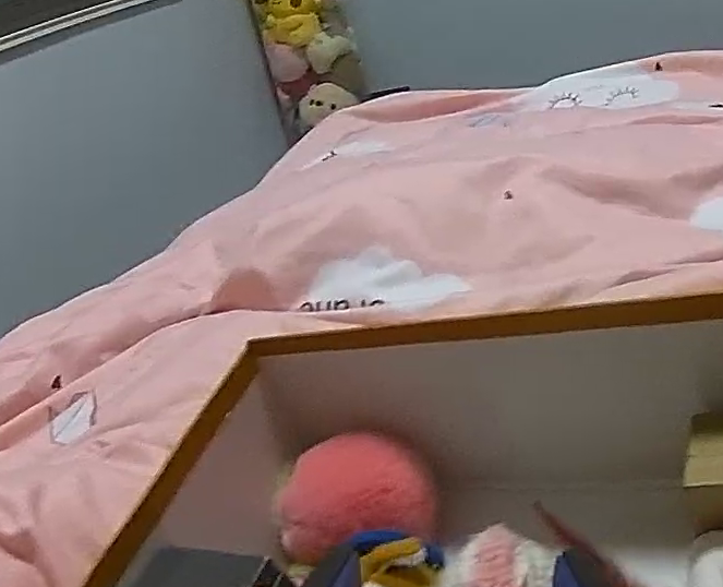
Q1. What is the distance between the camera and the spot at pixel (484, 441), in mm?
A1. 413 mm

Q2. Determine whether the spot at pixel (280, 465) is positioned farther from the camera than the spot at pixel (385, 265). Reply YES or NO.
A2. NO

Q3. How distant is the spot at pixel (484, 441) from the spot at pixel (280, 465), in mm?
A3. 119 mm

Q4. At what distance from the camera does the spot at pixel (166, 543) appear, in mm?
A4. 375 mm

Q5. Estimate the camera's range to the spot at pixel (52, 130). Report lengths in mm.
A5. 1753 mm

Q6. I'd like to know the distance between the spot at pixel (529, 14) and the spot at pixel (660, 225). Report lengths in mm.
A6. 1677 mm

